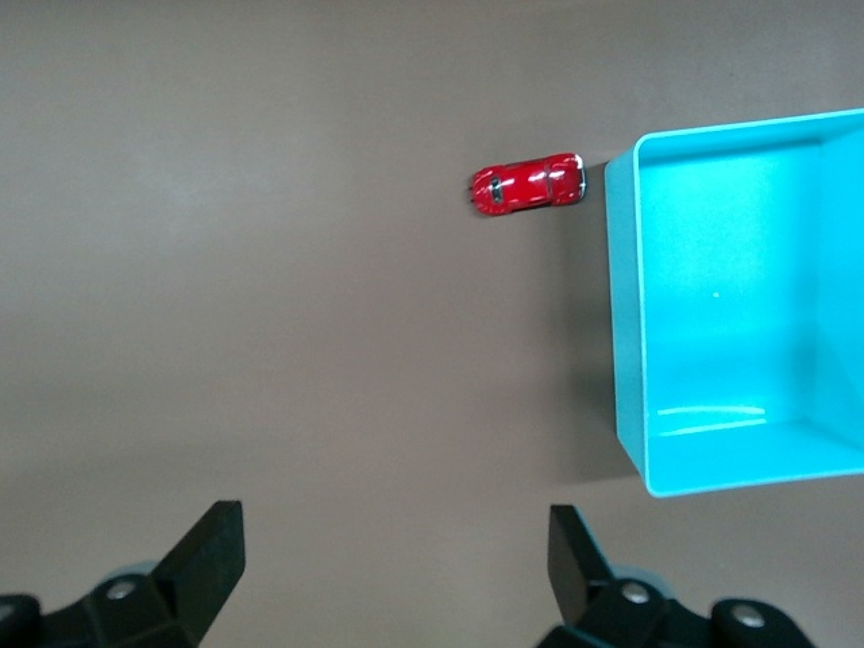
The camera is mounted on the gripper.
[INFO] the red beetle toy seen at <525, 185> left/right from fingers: 9.7 centimetres to the right.
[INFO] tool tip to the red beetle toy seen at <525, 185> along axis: 33.2 centimetres.
